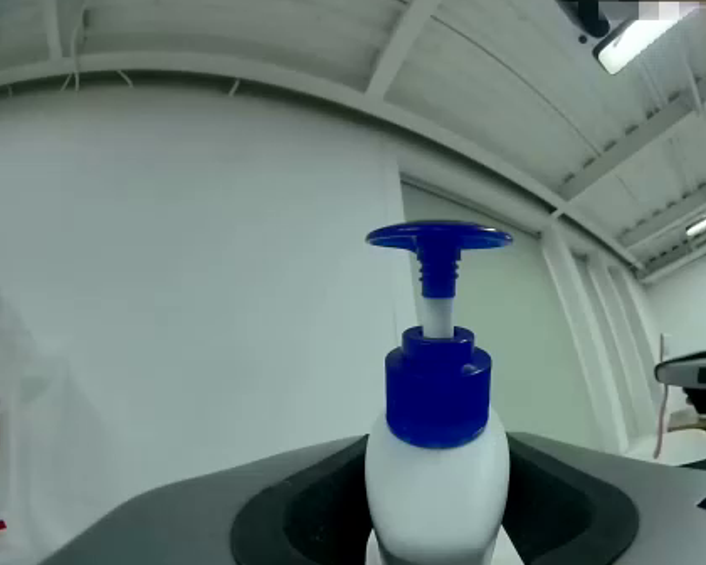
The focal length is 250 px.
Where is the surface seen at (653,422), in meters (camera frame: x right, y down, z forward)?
(2.805, 1.338, 1.104)

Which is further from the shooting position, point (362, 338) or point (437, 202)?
point (437, 202)

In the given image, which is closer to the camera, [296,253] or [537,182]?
[296,253]

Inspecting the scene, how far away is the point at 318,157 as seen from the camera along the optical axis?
1202 millimetres

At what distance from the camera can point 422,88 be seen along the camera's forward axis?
1.34 metres

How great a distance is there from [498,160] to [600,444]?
7.558ft

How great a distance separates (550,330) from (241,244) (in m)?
1.93

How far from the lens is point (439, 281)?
2.56 inches

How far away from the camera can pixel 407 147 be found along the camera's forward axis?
1517 mm

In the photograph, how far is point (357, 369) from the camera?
30.98 inches

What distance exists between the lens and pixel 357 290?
925 mm

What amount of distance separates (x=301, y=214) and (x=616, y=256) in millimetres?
4174

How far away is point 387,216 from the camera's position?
1.15 meters

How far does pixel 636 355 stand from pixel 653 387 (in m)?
0.83

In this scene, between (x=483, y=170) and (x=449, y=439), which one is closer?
(x=449, y=439)

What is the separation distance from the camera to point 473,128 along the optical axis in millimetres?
1526

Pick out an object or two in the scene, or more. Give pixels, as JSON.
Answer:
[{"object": "white pump bottle", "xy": [439, 461]}]

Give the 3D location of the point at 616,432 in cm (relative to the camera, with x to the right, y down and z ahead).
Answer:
(183.9, 108.9, 99.2)
